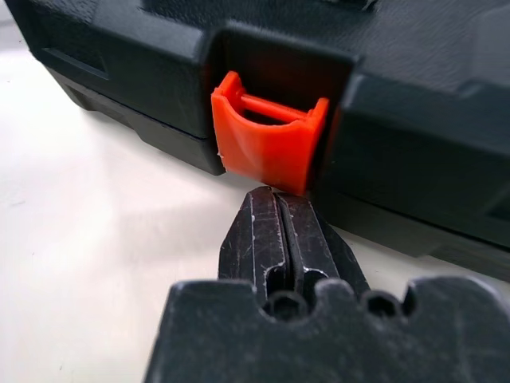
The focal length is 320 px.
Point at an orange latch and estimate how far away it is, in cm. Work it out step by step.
Location: (269, 145)
Endpoints: (212, 118), (315, 147)
Apparent span = √((315 − 212)² + (147 − 118)²) = 107 px
True span ≈ 2.5 cm
Distance = focal length × true span ÷ apparent span = 320 × 2.5 ÷ 107 = 7.5 cm
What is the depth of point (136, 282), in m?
0.10
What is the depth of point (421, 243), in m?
0.09
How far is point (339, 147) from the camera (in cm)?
6.8
